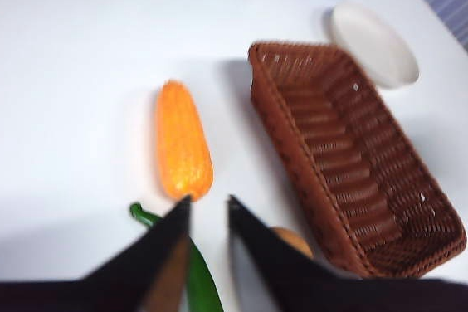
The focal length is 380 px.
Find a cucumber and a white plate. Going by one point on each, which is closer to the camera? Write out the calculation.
Cucumber: pixel (203, 290), depth ≈ 29.2 cm
White plate: pixel (373, 44), depth ≈ 72.9 cm
Compare the depths: 29.2 < 72.9
Answer: cucumber
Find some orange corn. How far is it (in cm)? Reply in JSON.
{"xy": [180, 140], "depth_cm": 34.2}
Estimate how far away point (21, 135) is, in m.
0.327
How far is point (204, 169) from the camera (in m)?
0.335
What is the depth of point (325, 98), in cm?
52.2
